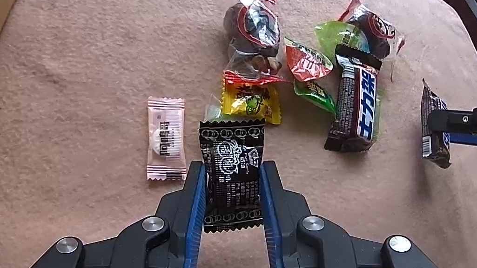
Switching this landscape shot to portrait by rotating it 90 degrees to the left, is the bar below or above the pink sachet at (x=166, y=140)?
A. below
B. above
B
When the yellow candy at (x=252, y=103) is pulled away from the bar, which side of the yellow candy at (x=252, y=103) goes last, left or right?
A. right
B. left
A
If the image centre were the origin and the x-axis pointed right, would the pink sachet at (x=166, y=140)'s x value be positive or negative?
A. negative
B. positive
A
